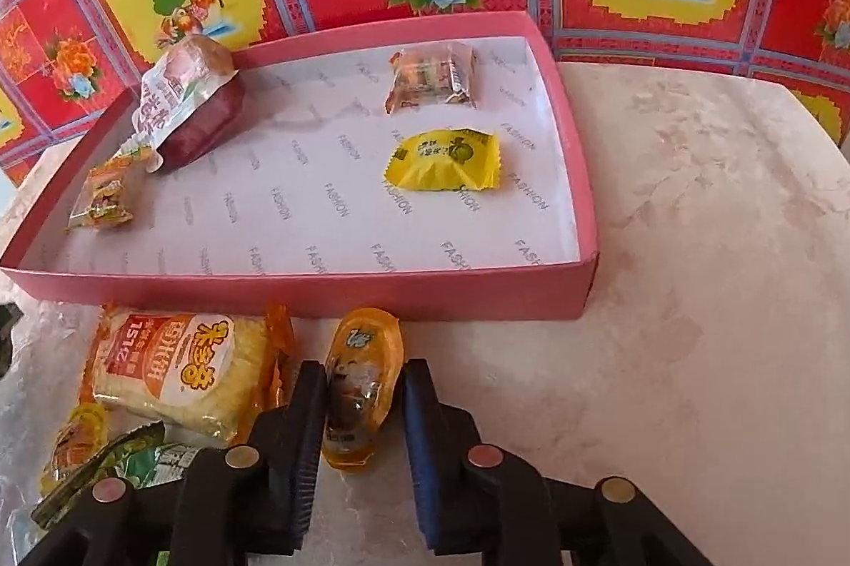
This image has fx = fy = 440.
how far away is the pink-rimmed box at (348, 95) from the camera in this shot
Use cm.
24

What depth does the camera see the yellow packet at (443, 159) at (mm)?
162

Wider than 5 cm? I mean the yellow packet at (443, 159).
no

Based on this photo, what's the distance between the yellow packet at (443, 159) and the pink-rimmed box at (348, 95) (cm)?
10

